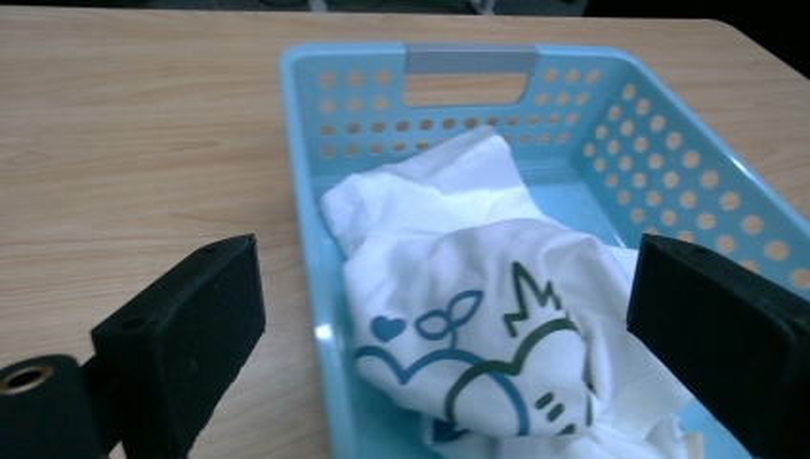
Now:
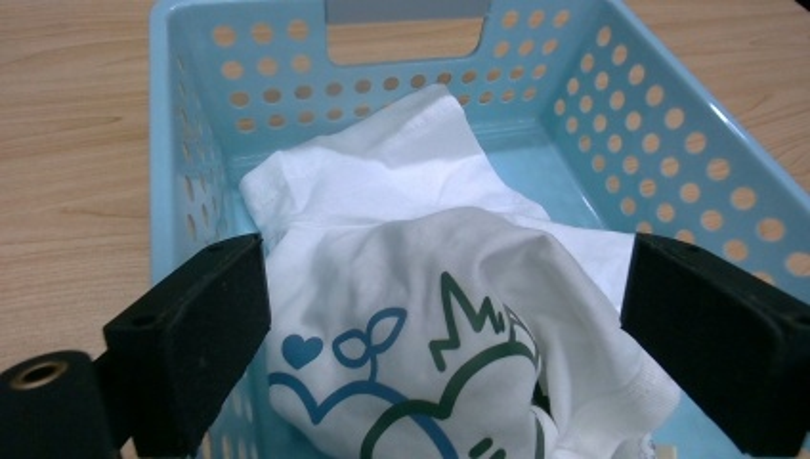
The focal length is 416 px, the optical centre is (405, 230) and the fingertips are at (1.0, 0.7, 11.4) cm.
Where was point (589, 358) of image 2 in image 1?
[625, 347]
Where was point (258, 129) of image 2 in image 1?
[337, 156]
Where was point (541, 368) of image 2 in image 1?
[587, 351]
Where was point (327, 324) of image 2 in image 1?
[410, 307]
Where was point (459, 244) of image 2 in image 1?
[525, 241]
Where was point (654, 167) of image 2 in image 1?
[674, 200]
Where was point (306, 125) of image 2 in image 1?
[375, 154]
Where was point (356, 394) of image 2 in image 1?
[438, 360]
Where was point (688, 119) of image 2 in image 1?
[703, 160]
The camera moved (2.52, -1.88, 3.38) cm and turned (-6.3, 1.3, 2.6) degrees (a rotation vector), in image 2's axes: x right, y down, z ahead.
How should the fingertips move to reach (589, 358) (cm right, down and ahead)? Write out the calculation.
Same point in image 1: (625, 347)
Lens distortion: small
Corrected for the turn = (625, 347) rotated by (6.3, -1.3, -2.6) degrees = (612, 288)
Shift in y = 288 − 358 = -70 px
Pixels from centre = 288 − 230 = 58 px
Depth = (focal length × move down − pixels from centre × move ahead) ÷ shift = (416 × (-1.88) − 58 × 3.38) ÷ (-70) = (-782.08 − 196.04) ÷ (-70) = -978.12 ÷ (-70) = 14.0 cm
Right of the camera = (x − centre x) × depth ÷ focal length = (589 − 405) × 14.0 ÷ 416 = 6.2 cm
Down from the camera = (y − centre y) × depth ÷ focal length = (358 − 230) × 14.0 ÷ 416 = 4.3 cm
From the fingertips = (right, down, depth) − fingertips = (6.2, 4.3, 14.0) − (1.0, 0.7, 11.4) = (5.2, 3.6, 2.6) cm
Is that point where the fingertips would close? no
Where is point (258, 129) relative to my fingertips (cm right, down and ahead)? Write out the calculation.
Same point in image 1: (337, 156)
Lens distortion: small
Corrected for the turn = (337, 156) rotated by (6.3, -1.3, -2.6) degrees = (321, 111)
Shift in x = 321 − 258 = 63 px
Pixels from centre = 321 − 405 = -84 px
Depth = (focal length × move right − pixels from centre × move ahead) ÷ shift = (416 × 2.52 − (-84) × 3.38) ÷ 63 = (1048.32 − (-283.92)) ÷ 63 = 1332.24 ÷ 63 = 21.1 cm
Right of the camera = (x − centre x) × depth ÷ focal length = (258 − 405) × 21.1 ÷ 416 = -7.5 cm
Down from the camera = (y − centre y) × depth ÷ focal length = (129 − 230) × 21.1 ÷ 416 = -5.1 cm
From the fingertips = (right, down, depth) − fingertips = (-7.5, -5.1, 21.1) − (1.0, 0.7, 11.4) = (-8.5, -5.8, 9.7) cm
Is that point where the fingertips would close? no
